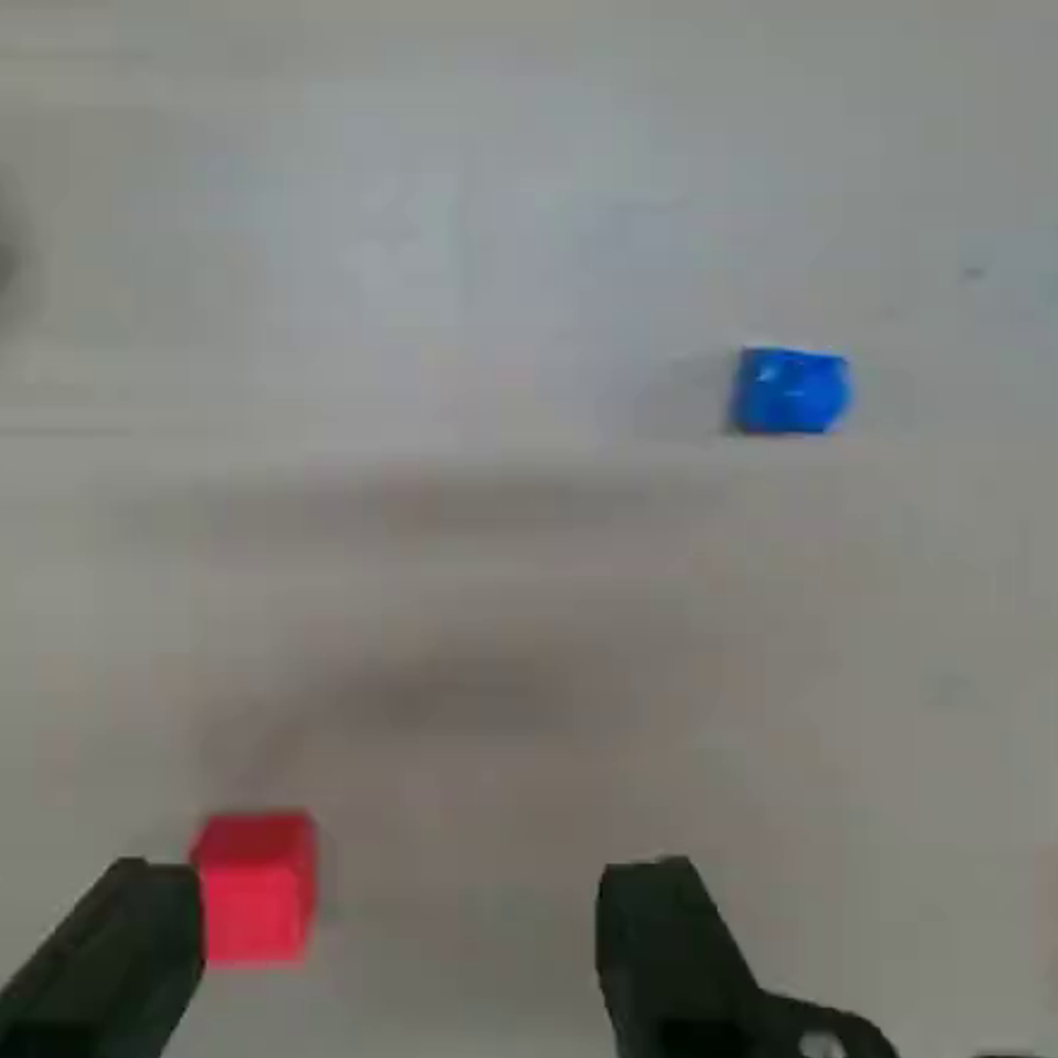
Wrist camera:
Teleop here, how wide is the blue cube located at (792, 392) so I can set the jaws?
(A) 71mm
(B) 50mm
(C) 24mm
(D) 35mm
(D) 35mm
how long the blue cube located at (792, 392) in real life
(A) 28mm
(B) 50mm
(B) 50mm
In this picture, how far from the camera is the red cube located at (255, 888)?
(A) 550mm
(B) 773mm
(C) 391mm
(C) 391mm
